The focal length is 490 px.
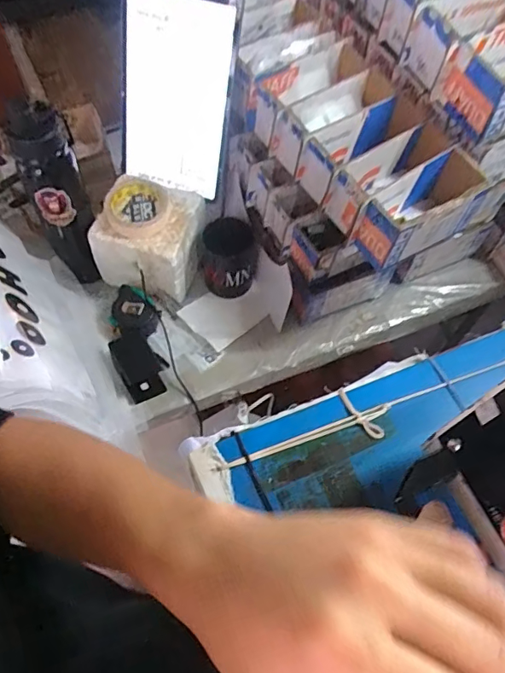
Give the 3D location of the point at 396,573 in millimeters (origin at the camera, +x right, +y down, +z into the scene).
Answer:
(49, 82, 154)

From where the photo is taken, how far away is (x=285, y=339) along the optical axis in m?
0.80

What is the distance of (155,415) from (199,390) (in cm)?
7.7

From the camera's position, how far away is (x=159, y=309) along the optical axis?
0.82 metres

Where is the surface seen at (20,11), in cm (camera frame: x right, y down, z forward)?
(-53.9, -71.2, 130.7)

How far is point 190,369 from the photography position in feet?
2.52

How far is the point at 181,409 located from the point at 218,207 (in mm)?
329

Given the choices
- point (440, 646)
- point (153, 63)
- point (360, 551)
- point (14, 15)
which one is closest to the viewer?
point (440, 646)

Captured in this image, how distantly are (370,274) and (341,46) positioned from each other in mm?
317

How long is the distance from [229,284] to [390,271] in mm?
253

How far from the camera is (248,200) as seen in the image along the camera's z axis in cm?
83.2

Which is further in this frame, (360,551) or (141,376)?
(141,376)

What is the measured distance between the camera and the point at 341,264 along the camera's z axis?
76.1cm

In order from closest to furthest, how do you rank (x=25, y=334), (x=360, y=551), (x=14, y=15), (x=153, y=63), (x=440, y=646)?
(x=440, y=646)
(x=360, y=551)
(x=25, y=334)
(x=153, y=63)
(x=14, y=15)

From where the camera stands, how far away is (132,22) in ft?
2.41

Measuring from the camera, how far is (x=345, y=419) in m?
0.52

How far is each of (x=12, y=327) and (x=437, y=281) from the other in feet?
2.27

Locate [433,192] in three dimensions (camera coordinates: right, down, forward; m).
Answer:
(0.243, -0.179, 0.728)

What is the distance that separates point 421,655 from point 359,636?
0.02 m

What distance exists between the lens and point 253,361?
77.9cm

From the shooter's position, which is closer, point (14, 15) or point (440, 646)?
point (440, 646)

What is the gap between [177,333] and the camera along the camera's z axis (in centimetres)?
78.6

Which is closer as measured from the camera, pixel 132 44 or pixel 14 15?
pixel 132 44
